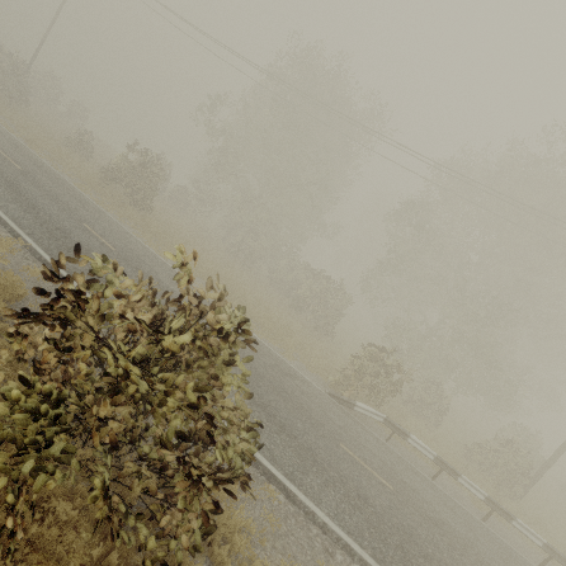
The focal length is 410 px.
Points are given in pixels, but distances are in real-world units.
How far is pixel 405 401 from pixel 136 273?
50.8ft

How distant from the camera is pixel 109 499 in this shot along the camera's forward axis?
13.0ft

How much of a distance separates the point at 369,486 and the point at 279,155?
2474 cm

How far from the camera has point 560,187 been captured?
24798 mm

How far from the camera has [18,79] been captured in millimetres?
28411

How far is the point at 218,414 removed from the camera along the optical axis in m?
4.50

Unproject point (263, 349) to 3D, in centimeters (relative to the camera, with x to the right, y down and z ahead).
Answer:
(-82, 252, 1532)

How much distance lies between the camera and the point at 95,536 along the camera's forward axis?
5.00 metres

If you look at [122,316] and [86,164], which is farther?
[86,164]

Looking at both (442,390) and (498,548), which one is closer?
(498,548)

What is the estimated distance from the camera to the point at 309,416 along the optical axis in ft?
40.1

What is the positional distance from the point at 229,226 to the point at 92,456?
101 ft

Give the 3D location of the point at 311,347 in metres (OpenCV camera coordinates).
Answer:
(1.33, 3.28, 21.03)

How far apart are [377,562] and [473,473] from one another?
39.7 feet

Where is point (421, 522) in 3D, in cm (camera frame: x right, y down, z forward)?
(352, 621, 1098)

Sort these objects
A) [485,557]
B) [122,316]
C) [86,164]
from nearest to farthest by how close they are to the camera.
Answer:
1. [122,316]
2. [485,557]
3. [86,164]

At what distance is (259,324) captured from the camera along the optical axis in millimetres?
19134

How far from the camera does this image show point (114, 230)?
54.1ft

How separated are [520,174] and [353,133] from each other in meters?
10.6

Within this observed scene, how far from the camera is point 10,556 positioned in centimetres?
371

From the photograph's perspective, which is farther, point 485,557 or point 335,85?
point 335,85

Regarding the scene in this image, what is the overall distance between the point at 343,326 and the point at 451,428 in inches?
488

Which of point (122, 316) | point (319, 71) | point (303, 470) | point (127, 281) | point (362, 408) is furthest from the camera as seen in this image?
point (319, 71)
